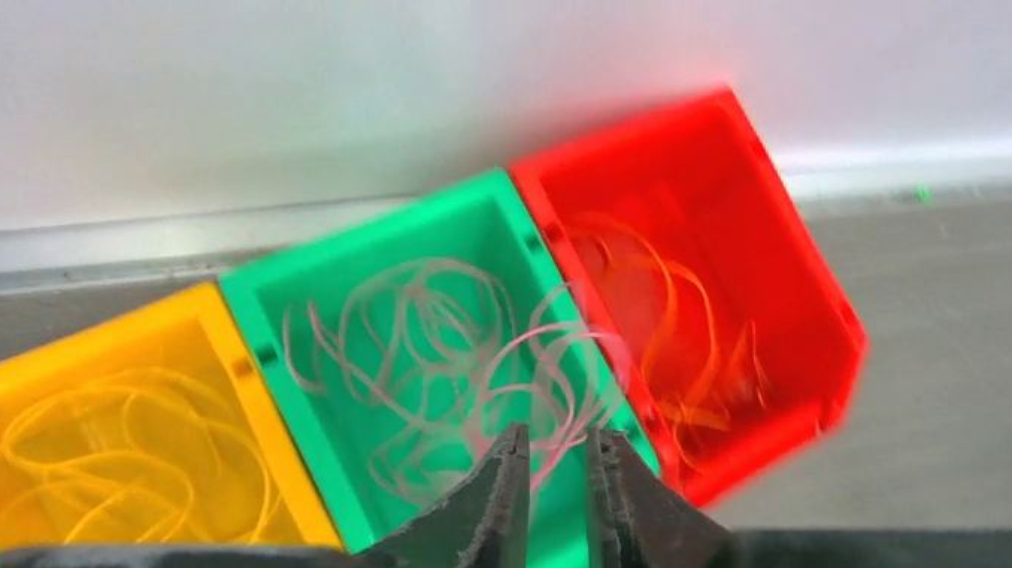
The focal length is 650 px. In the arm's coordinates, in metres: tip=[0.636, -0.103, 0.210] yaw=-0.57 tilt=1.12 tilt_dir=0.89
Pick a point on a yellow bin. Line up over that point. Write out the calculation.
Yellow bin: pixel (118, 443)
Spot straight below the gripper: (483, 479)
Error right in the image ≈ -0.164 m
Error up in the image ≈ 0.013 m
Image right, in the arm's axes = (cos(yaw), sin(yaw)) = (cos(-0.57), sin(-0.57)) = (0.842, -0.540)
Image up, in the arm's axes = (-sin(yaw), cos(yaw)) = (0.540, 0.842)
Move = error right · image right + error up · image up = -0.164 · (0.842, -0.540) + 0.013 · (0.540, 0.842) = (-0.131, 0.100) m
New position = tip + move = (0.636, -0.103) + (-0.131, 0.100) = (0.505, -0.003) m
Length of the move = √((-0.131)² + 0.100²) = 0.165 m
Lined up already (within 0.02 m)? 0.165 ≥ 0.02, so no
